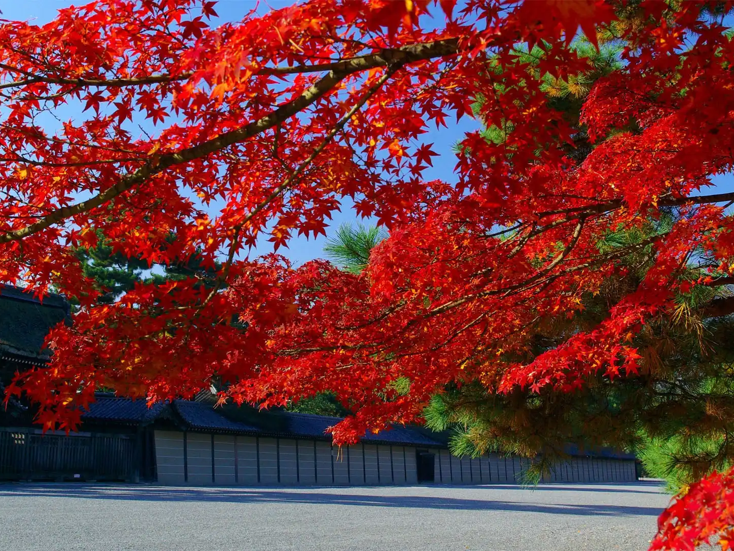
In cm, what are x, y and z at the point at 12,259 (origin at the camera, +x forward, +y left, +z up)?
(410, 213, 9)

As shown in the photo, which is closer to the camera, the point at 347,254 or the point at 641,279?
the point at 641,279

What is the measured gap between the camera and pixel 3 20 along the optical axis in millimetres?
3216

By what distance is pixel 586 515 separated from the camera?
1177cm

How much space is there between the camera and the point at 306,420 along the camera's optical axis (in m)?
23.4

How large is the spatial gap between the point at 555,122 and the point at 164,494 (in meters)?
11.7

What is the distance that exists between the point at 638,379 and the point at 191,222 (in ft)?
16.1

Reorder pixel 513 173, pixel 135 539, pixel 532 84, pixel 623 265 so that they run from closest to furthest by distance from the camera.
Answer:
1. pixel 532 84
2. pixel 513 173
3. pixel 623 265
4. pixel 135 539

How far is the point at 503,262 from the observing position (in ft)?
13.6

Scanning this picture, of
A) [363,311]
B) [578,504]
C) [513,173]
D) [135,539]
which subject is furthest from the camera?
[578,504]

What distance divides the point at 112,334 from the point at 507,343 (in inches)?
141

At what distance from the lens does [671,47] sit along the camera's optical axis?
10.0 ft

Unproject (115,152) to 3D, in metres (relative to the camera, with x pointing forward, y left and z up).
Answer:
(3.50, 1.28, 0.63)

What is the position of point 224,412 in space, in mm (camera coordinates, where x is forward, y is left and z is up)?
(21060, 4368, -4210)

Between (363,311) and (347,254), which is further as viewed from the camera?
(347,254)

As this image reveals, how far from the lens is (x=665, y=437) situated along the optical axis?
22.9 feet

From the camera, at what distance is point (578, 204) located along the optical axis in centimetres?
417

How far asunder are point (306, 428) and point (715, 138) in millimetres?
20263

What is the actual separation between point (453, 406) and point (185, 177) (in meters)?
4.50

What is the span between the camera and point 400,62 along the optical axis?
8.19 ft

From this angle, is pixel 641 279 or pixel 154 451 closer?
pixel 641 279

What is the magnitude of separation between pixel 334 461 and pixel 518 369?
62.6 feet

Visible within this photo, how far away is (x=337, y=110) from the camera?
328 cm
